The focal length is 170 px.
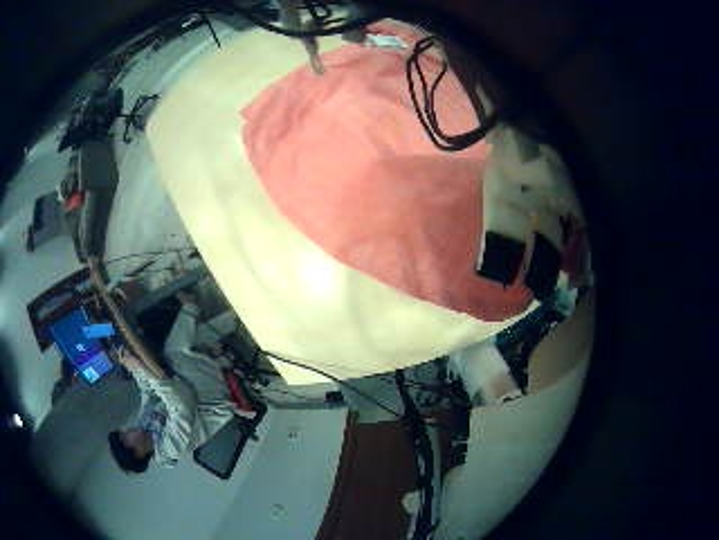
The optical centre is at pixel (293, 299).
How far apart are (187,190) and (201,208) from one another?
0.05 m

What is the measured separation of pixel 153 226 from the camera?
1.30 meters

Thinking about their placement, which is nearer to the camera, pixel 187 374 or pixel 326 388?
pixel 187 374

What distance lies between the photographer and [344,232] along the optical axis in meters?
0.18

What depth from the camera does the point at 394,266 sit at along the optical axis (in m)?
0.17

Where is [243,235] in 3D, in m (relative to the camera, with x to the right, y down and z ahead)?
(-0.079, -0.102, 0.250)

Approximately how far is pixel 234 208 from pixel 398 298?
0.28 metres

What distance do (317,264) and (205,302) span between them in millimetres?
1487

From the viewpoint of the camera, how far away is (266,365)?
1643 mm

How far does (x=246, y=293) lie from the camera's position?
0.30m

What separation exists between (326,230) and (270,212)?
93 millimetres

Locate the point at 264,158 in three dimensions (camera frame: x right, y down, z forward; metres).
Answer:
(-0.039, -0.185, 0.177)

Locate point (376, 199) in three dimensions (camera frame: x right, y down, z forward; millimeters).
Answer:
(91, -111, 157)

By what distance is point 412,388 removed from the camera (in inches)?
19.91

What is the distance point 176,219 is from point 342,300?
63.08 inches

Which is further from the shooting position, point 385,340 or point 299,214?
point 385,340

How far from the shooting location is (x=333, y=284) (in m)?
0.24

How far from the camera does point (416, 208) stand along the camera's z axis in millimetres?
145

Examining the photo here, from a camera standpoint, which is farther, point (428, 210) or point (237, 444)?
point (237, 444)

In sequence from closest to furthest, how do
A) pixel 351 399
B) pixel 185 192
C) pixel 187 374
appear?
pixel 185 192 → pixel 351 399 → pixel 187 374

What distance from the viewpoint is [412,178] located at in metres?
0.14

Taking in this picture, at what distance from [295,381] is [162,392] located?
0.76 m

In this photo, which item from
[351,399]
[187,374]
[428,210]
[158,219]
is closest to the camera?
[428,210]
